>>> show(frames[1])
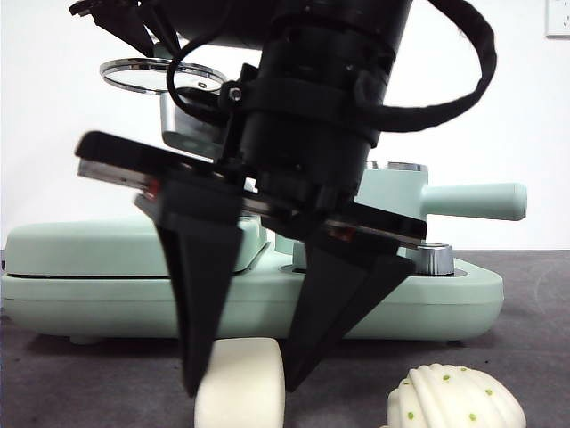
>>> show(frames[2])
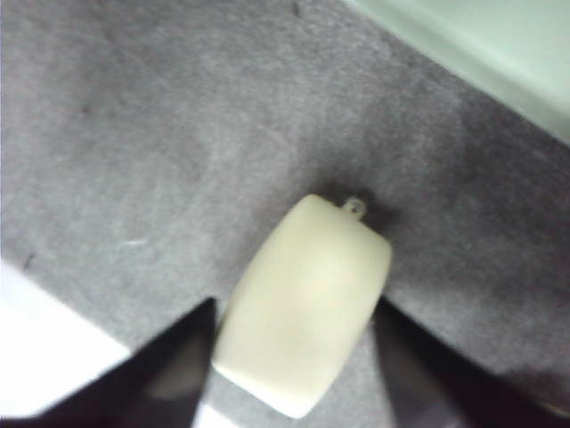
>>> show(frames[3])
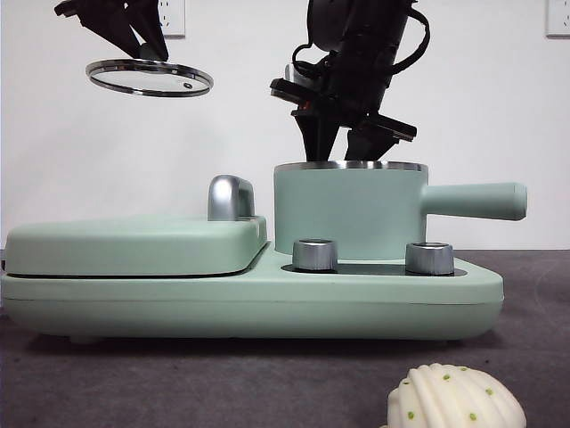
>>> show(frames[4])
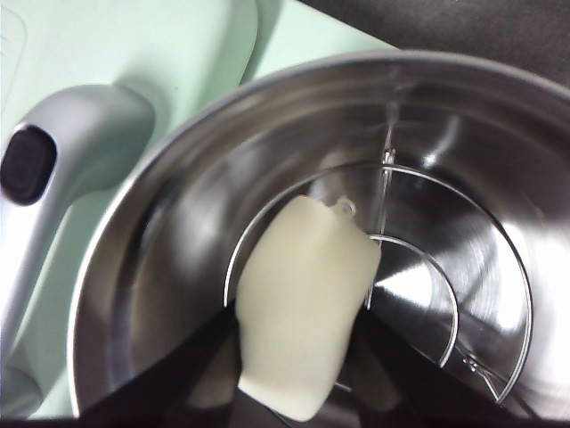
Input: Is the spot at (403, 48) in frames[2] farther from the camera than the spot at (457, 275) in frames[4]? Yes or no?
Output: No.
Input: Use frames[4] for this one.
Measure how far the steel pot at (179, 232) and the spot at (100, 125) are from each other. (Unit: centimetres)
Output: 4.1 centimetres.
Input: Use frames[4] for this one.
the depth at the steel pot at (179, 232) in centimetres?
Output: 12.5 centimetres.
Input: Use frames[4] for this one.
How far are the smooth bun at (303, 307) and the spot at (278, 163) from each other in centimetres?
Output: 5.3 centimetres.
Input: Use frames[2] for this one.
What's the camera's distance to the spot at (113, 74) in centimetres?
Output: 13.6 centimetres.
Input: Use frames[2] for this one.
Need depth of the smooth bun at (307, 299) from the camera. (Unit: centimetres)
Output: 10.4 centimetres.
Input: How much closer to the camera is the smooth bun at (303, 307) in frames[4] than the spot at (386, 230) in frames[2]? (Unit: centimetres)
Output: 2.5 centimetres.
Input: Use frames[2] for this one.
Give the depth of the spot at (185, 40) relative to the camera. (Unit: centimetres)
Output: 12.9 centimetres.
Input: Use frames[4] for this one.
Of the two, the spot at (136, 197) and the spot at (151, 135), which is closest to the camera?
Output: The spot at (136, 197).
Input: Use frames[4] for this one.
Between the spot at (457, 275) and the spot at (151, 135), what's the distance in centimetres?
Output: 12.7 centimetres.
